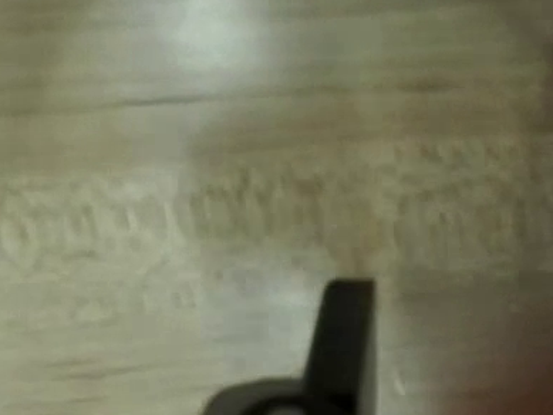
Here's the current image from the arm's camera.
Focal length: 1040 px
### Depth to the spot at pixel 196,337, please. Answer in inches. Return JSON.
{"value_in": 7.0}

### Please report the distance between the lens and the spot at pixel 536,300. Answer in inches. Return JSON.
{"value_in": 6.6}

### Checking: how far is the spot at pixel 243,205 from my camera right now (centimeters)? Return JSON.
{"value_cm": 16.9}

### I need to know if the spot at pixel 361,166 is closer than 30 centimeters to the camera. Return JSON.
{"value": true}

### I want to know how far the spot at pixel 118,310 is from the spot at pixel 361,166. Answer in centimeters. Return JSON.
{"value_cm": 4.6}

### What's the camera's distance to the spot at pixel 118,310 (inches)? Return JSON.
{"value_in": 7.0}

